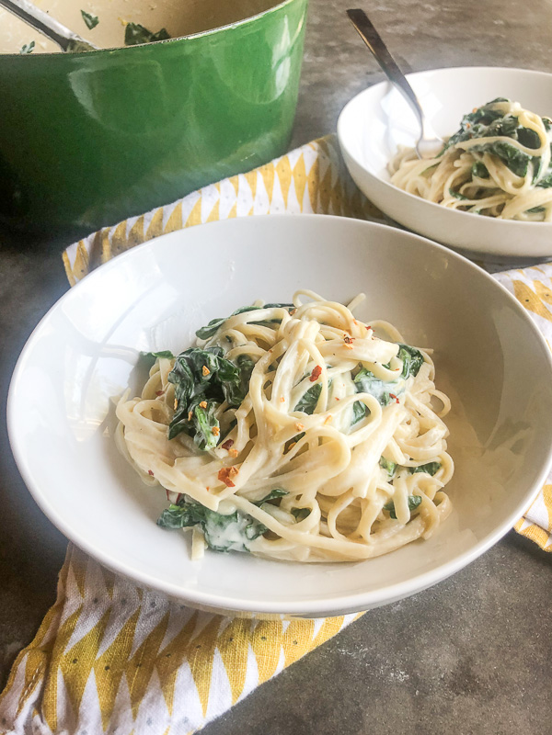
Is the camera more than 0.7 metres away from the pasta @ 293,434? Reply YES or NO.
=> NO.
Is the camera more than 0.18 metres away from the cooked spinach leaf @ 213,525? Reply YES or NO.
=> YES.
Is the camera more than 0.6 metres away from pixel 217,157? Reply YES or NO.
=> NO.
Is the camera more than 0.78 metres away from pixel 76,86? Reply YES or NO.
=> NO.
Is the camera more than 0.15 metres away from pixel 514,587? Reply YES or NO.
=> YES.
Is the camera more than 0.27 metres away from pixel 250,249? Reply YES or NO.
=> YES.
